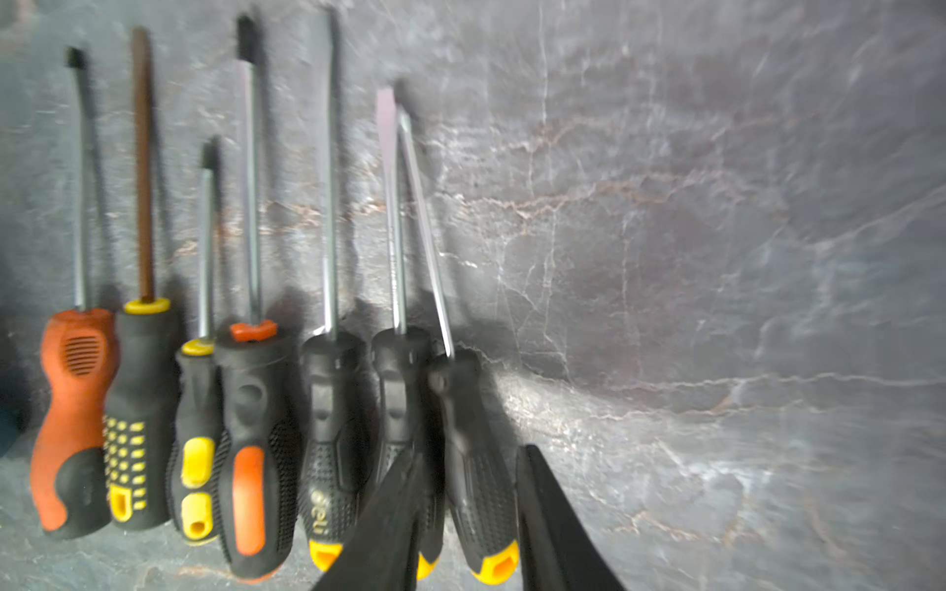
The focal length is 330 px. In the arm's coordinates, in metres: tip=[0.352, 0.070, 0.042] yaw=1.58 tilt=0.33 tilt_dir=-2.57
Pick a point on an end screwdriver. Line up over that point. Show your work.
End screwdriver: pixel (461, 400)
Spot straight below the gripper: (478, 434)
Error right in the picture ≈ -0.006 m
Error up in the picture ≈ 0.011 m
Picture right, in the arm's axes = (cos(yaw), sin(yaw)) = (cos(1.58), sin(1.58)) = (-0.009, 1.000)
Picture up, in the arm's axes = (-sin(yaw), cos(yaw)) = (-1.000, -0.009)
Move = error right × picture right + error up × picture up = -0.006 × (-0.009, 1.000) + 0.011 × (-1.000, -0.009) = (-0.011, -0.006) m
Target = tip + move = (0.352, 0.070) + (-0.011, -0.006) = (0.341, 0.064) m
Length of the move = √((-0.011)² + (-0.006)²) = 0.013 m
Already lined up (within 0.02 m)? 0.013 < 0.02, so yes
